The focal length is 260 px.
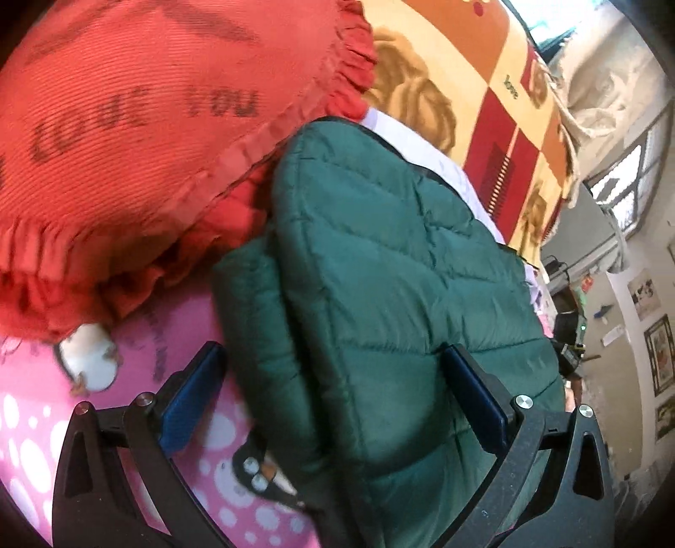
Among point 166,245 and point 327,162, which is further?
point 327,162

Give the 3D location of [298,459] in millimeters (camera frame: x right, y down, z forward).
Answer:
(-13, 68, 79)

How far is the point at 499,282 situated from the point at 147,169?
23.9 centimetres

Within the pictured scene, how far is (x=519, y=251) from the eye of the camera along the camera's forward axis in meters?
0.57

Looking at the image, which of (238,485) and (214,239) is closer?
(238,485)

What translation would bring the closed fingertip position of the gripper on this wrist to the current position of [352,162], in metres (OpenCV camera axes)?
(0.010, -0.098, 0.003)

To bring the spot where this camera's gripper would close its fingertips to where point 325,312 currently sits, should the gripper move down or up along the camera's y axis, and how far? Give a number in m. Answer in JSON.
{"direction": "up", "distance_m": 0.023}

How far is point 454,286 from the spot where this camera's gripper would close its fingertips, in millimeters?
74

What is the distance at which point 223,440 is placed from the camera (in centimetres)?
8.6

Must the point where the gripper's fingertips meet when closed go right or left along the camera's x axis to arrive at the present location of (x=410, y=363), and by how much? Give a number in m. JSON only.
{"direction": "right", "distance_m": 0.030}

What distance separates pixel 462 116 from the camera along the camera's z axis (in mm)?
303

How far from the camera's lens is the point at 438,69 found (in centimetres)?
25.0

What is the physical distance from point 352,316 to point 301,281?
0.02 meters

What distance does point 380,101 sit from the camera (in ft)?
0.80

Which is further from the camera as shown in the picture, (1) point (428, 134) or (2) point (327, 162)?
(1) point (428, 134)

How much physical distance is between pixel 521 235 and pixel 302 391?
27.58 inches

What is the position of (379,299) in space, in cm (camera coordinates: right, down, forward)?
(1.7, 0.9, 9.9)

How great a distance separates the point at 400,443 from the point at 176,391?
79mm

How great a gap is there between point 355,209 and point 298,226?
0.112 feet

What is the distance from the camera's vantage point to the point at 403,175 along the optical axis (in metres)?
0.15

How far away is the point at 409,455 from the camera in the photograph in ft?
0.25

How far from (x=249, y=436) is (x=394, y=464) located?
60 mm

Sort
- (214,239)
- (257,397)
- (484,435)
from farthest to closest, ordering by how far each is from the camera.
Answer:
(214,239) → (257,397) → (484,435)

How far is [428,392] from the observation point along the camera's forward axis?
9.4 cm

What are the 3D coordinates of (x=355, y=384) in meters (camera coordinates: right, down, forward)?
(0.007, 0.034, 0.078)

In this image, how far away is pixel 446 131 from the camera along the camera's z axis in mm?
303

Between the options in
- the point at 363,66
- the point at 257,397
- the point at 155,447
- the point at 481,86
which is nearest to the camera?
the point at 155,447
